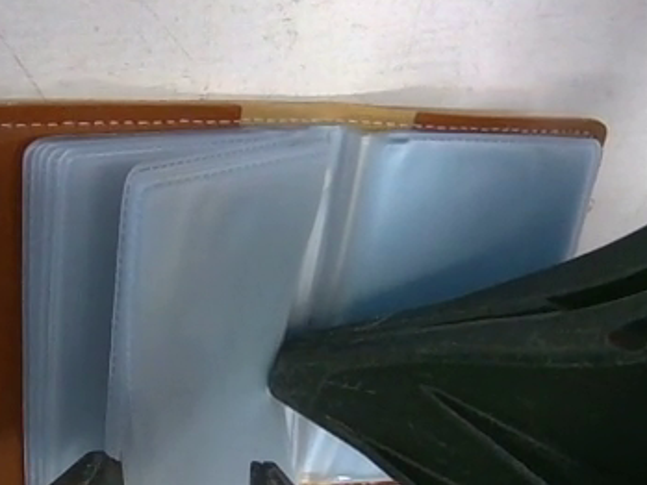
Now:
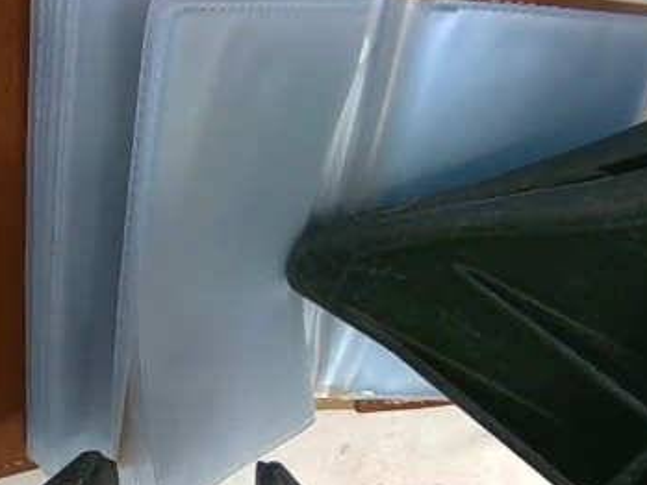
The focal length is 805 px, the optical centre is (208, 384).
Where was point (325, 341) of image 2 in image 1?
[303, 436]
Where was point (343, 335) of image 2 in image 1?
[318, 432]
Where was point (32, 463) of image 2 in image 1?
out of view
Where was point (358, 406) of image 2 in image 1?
out of view
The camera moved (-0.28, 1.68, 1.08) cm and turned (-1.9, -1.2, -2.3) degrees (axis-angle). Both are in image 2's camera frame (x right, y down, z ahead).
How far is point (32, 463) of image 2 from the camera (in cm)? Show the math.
Match in image 1: out of view, so can't triangulate
Estimated depth ≈ 17.4 cm
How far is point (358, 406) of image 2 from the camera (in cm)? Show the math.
Match in image 1: out of view, so can't triangulate
Estimated depth ≈ 22.3 cm
